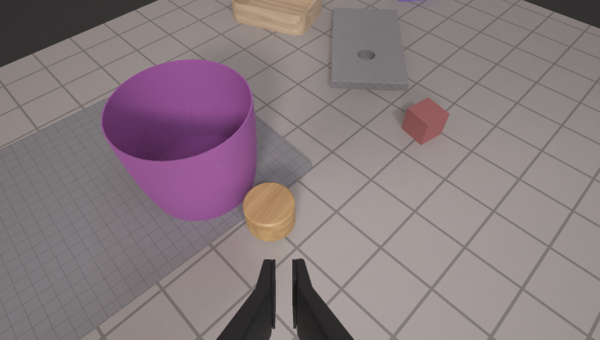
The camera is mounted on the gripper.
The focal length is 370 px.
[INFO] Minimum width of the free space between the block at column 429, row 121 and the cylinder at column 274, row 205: 16.4 centimetres
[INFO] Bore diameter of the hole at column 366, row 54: 2.4 centimetres
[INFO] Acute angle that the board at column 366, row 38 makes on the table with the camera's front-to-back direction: 5°
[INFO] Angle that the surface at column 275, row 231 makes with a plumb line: 0°
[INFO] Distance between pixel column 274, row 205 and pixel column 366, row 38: 30.9 centimetres
